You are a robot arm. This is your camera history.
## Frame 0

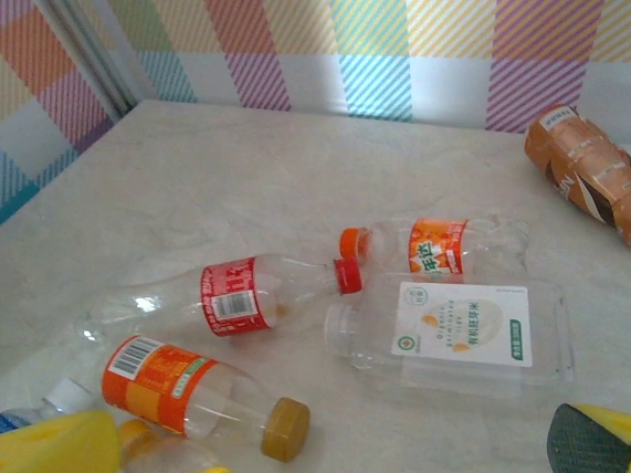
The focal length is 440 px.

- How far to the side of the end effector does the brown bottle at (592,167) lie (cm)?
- right 21.7cm
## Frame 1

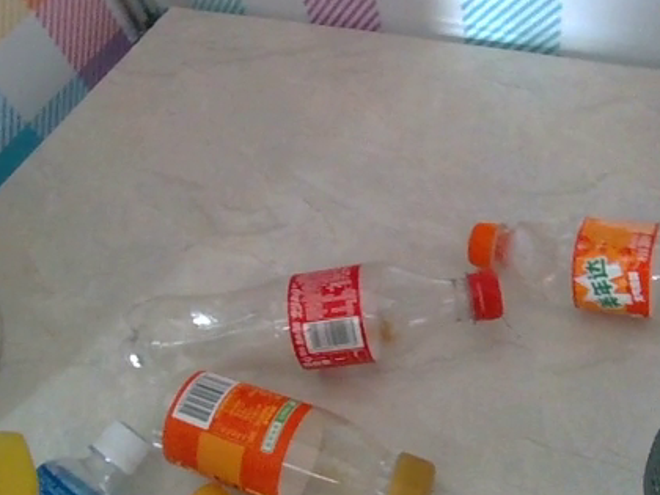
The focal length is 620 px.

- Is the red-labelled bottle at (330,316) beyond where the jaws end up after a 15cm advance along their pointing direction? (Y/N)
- Y
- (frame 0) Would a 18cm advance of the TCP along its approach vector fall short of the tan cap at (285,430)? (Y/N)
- N
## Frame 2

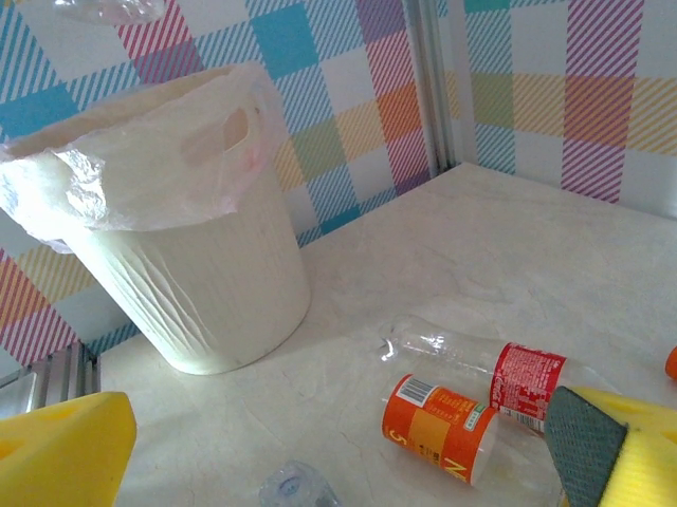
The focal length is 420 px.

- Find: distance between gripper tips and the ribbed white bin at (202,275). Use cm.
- roughly 35.4cm
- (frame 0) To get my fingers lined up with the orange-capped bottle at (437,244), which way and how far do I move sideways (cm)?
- right 8.2cm
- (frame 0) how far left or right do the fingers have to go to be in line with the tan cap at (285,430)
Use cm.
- left 2.9cm
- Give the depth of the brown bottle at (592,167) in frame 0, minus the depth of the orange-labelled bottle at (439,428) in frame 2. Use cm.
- 4.7cm
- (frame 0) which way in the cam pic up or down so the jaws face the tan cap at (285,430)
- down
